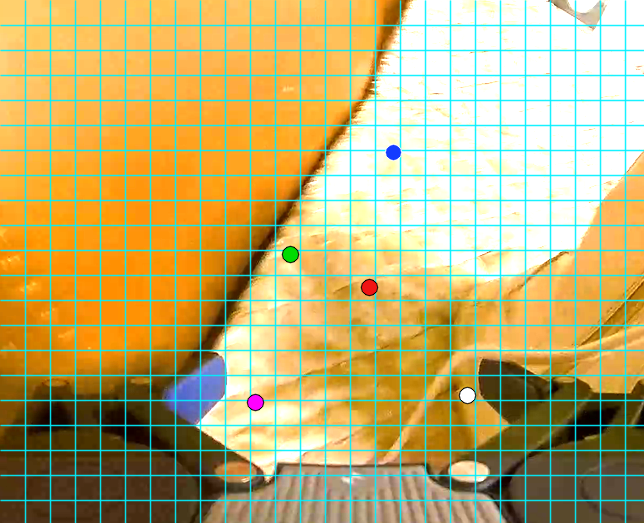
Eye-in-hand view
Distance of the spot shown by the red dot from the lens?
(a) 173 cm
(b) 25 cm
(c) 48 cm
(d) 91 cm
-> b
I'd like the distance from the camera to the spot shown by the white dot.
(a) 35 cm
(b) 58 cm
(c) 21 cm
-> c
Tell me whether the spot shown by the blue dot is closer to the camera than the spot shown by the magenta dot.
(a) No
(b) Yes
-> a
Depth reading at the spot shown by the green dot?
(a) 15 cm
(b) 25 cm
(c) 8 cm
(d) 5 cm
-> b
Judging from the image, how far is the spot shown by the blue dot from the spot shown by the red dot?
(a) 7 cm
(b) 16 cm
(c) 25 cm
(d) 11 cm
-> b
